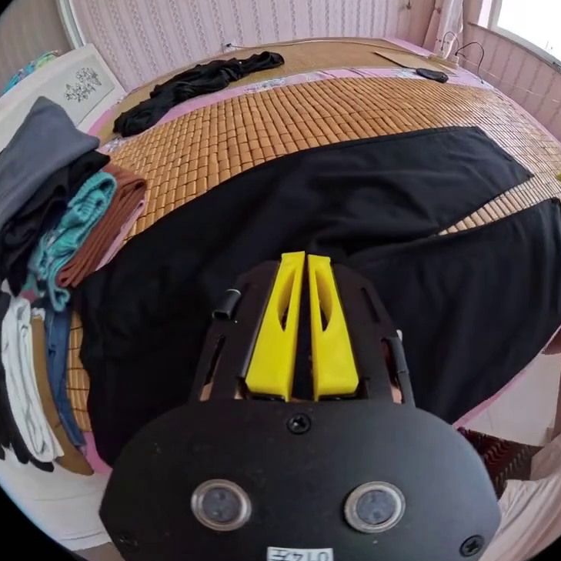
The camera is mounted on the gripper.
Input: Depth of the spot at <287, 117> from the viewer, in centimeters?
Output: around 49.0 cm
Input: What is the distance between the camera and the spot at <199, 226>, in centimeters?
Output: around 35.3 cm
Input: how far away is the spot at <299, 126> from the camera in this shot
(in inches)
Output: around 18.2 in
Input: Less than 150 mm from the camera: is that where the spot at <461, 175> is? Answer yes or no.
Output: no
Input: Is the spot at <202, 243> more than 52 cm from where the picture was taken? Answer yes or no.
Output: no
